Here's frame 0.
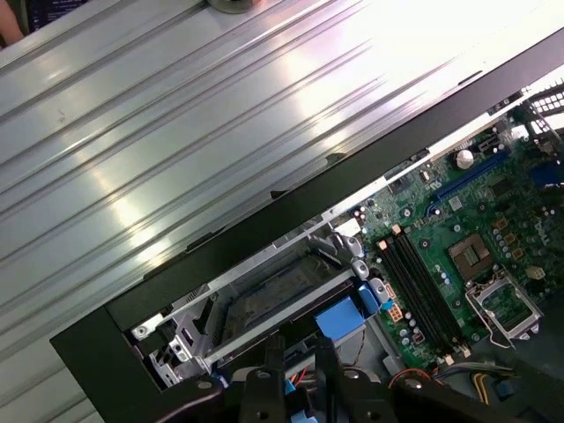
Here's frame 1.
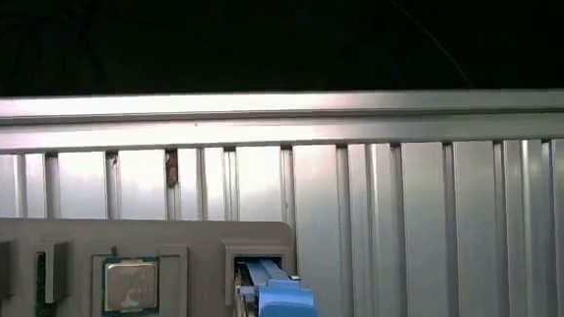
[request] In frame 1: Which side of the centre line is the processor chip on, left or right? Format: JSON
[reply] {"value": "left"}
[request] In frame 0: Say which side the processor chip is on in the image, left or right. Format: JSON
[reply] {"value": "right"}
